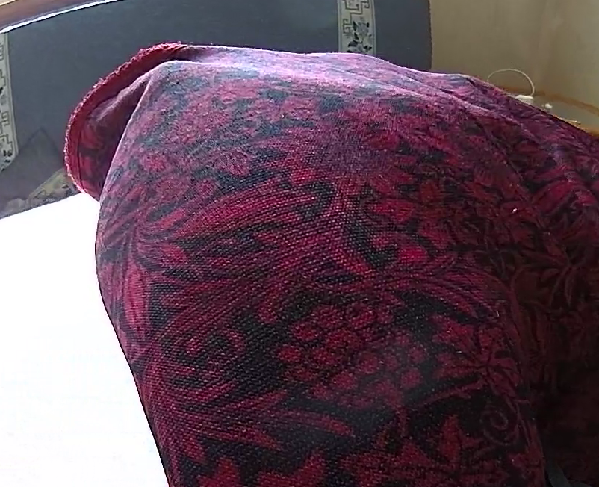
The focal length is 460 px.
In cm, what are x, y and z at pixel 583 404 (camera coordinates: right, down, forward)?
(8.8, 4.9, 11.6)

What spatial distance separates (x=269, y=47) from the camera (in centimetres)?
116.5

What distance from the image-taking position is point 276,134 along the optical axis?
10.5 cm

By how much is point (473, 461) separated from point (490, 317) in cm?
3.1

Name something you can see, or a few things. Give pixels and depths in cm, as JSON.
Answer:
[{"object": "dark headboard", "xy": [175, 21], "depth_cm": 106.3}, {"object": "red-and-black floral knit garment", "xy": [357, 335], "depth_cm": 8.2}]

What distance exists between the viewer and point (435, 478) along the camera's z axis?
2.75 inches

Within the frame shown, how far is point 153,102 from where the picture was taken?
12.2cm

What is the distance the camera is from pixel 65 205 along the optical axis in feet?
1.44

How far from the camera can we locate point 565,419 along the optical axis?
0.12m

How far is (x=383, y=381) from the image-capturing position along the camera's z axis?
77mm

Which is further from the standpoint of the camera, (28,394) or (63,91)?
(63,91)

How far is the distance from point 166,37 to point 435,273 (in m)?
1.18

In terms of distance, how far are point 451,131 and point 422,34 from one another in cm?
138.9

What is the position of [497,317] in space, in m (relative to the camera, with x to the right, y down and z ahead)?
(0.042, 0.015, 0.090)

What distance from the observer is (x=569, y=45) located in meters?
1.50

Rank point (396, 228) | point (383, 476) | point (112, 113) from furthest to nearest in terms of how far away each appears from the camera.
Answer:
point (112, 113) → point (396, 228) → point (383, 476)

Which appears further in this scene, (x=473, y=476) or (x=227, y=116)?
(x=227, y=116)
